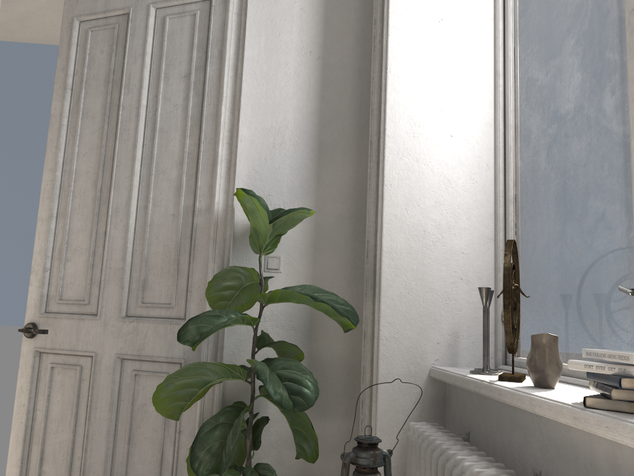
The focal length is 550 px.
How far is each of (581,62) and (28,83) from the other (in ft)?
139

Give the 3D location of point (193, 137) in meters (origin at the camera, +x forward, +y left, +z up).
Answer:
(2.64, 0.60, 0.51)

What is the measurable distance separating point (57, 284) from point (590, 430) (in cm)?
253

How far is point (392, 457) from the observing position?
6.75 ft

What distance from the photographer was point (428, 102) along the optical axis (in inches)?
89.6

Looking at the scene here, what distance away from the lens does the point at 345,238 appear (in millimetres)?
2540

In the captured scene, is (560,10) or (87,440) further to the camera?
(87,440)

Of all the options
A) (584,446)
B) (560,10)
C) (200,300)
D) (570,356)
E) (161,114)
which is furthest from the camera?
(161,114)

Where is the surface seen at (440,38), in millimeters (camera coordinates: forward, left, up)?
(2320, -522, 861)

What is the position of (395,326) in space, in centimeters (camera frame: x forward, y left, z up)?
(213, -31, -32)

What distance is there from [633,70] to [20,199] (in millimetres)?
44097

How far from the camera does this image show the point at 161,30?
2.81m

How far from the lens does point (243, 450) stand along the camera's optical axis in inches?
91.1

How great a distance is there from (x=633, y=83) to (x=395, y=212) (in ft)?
3.24

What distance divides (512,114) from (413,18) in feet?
1.93

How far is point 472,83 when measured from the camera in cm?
230

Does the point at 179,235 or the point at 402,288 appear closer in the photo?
the point at 402,288

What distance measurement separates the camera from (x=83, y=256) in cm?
275

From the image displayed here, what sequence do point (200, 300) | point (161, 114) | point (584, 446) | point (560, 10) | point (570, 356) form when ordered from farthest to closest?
point (161, 114) > point (200, 300) > point (560, 10) > point (570, 356) > point (584, 446)

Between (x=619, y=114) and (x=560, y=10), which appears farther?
(x=560, y=10)

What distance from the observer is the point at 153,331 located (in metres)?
2.53

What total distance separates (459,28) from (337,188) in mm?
864

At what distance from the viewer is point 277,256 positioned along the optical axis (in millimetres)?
2499
